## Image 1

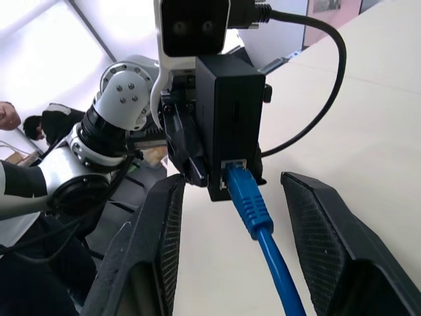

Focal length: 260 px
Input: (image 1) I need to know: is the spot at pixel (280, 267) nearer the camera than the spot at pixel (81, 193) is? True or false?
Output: true
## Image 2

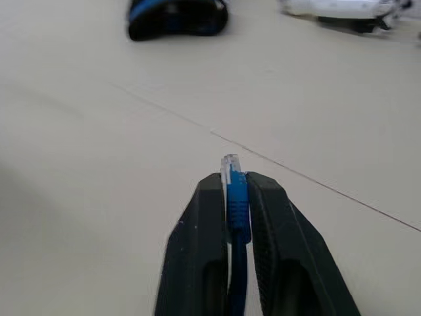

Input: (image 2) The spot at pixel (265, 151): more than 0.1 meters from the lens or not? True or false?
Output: true
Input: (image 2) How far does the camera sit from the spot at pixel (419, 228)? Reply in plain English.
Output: Approximately 0.162 meters.
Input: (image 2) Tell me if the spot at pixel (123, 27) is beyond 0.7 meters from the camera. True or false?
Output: false
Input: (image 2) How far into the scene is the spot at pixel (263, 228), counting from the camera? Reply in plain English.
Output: It's about 0.068 meters away.
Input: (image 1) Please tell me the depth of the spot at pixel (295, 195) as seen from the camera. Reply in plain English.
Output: The camera is 0.096 meters from the spot at pixel (295, 195).
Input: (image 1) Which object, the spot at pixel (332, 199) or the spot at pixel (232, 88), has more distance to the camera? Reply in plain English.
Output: It's the spot at pixel (232, 88).
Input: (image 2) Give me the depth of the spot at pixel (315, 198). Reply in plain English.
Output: I'd say 0.176 meters.
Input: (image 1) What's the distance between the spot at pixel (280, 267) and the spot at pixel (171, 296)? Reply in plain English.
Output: Around 0.033 meters, point to point.
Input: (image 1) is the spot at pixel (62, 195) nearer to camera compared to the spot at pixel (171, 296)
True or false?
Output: false
